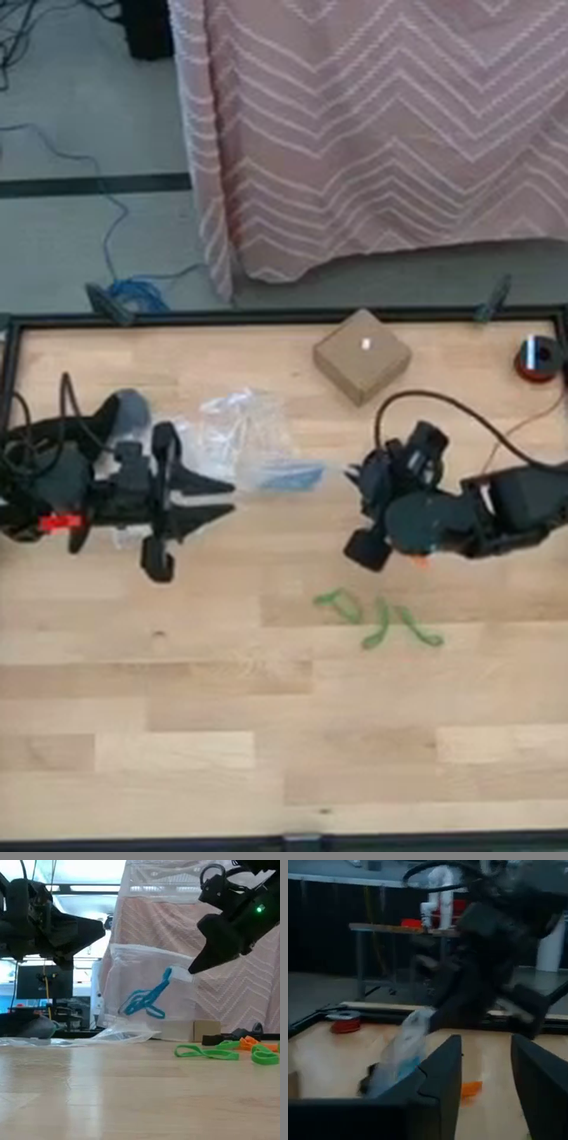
[request] Given the gripper's current pointing direction, how far ahead of the fingertips is the bag at (403, 1046)?
[reply] approximately 112 mm
[request] which way to nudge the arm for the bag at (403, 1046), left or right
[reply] left
[request] What is the up/down distance the TCP must travel in the tool frame to align with the bag at (403, 1046)?
[reply] down 65 mm
